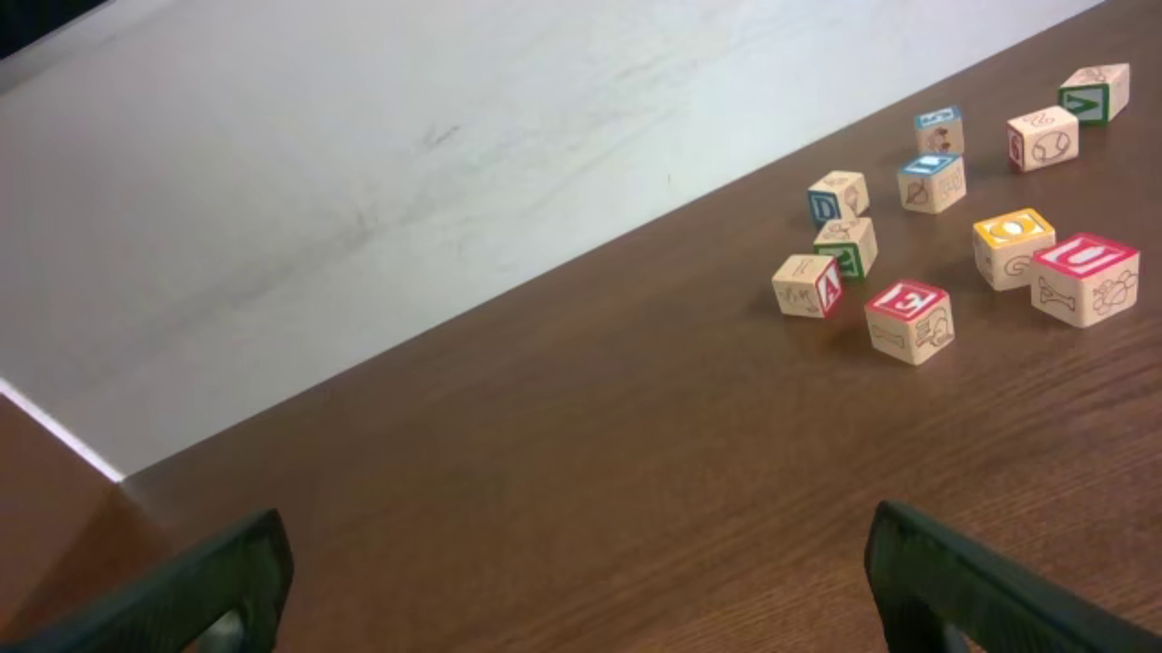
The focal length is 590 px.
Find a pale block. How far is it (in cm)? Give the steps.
Pixel: (1010, 234)
Edge pixels: (1007, 215), (1025, 285)
Size in the image = √((1025 − 1007)² + (285 − 215)²) = 72 px
Physical size ≈ 4.1 cm
Depth = focal length × physical size / size in the image = 590 × 4.1 / 72 = 33.6 cm
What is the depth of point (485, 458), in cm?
41.6
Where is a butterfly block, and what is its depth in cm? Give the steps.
Pixel: (1083, 272)
Edge pixels: (1084, 234), (1084, 325)
Size in the image = 325 − 234 = 91 px
Physical size ≈ 4.6 cm
Depth = focal length × physical size / size in the image = 590 × 4.6 / 91 = 29.8 cm
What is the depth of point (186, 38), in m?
0.501
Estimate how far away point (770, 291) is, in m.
0.430
